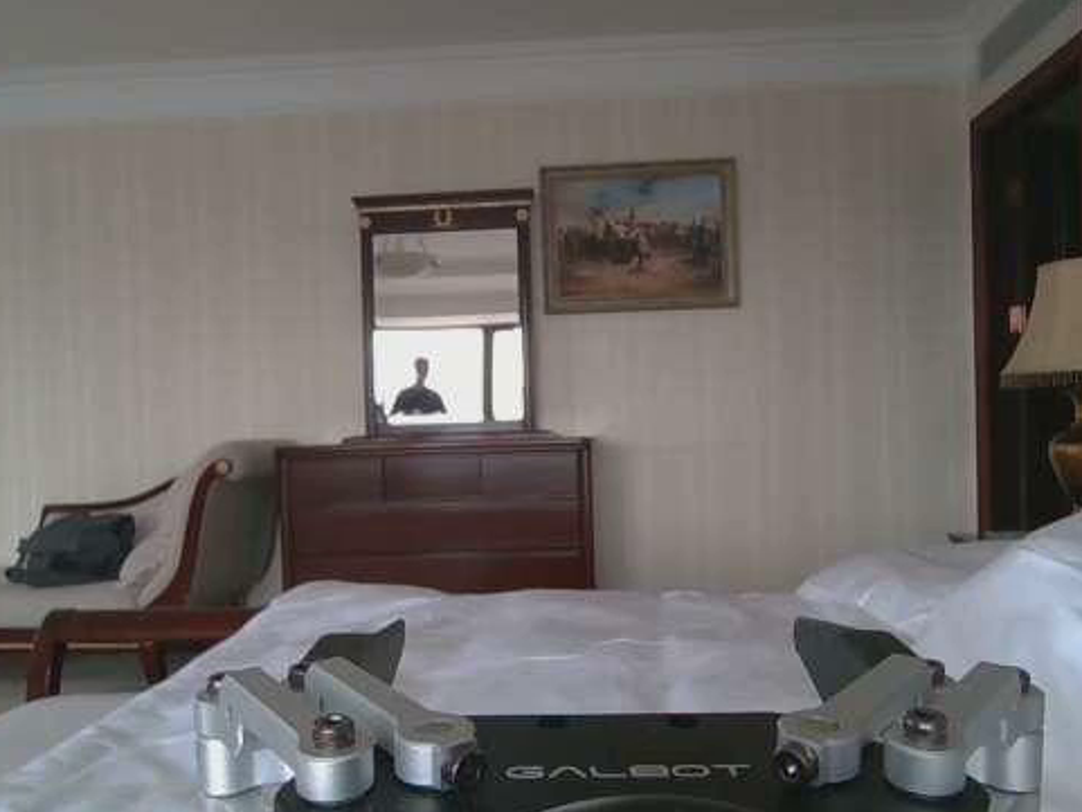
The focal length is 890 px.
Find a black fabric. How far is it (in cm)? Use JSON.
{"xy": [82, 547], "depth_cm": 321.9}
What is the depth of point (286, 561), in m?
3.24
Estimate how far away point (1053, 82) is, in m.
2.88
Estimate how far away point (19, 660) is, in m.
3.60
